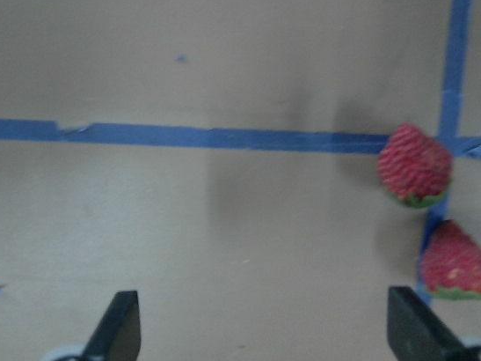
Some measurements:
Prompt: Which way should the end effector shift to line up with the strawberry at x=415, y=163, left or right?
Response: right

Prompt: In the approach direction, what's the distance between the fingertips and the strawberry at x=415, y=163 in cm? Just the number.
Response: 2.0

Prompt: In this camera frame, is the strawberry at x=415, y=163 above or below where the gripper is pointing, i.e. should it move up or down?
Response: up

